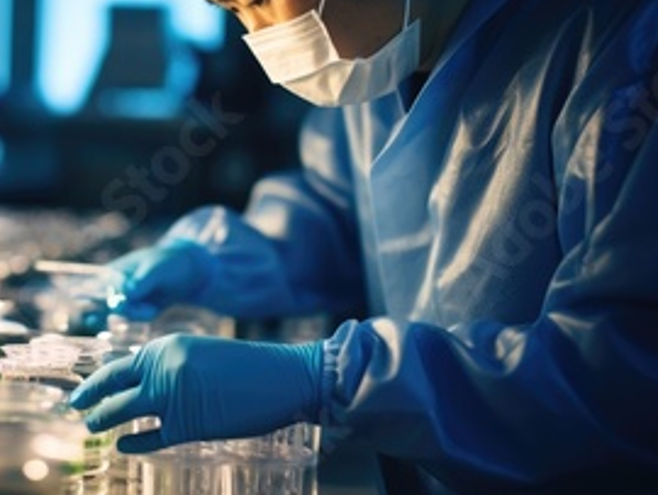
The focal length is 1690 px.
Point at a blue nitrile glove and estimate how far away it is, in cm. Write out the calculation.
Pixel: (203, 391)
Edges: (69, 401), (320, 379)
Apparent size = sqrt((320 - 69)^2 + (401 - 379)^2) = 252 px
Physical size: about 16.7 cm
Distance from the camera = focal length * physical size / apparent size = 1690 * 16.7 / 252 = 112.0 cm
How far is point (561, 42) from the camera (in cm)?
125.0
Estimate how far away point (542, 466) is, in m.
1.112
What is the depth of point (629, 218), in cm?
111.3
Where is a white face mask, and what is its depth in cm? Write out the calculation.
Pixel: (322, 64)
Edges: (254, 57), (417, 54)
Apparent size = sqrt((417 - 254)^2 + (57 - 54)^2) = 163 px
Physical size: about 13.5 cm
Distance from the camera = focal length * physical size / apparent size = 1690 * 13.5 / 163 = 140.0 cm
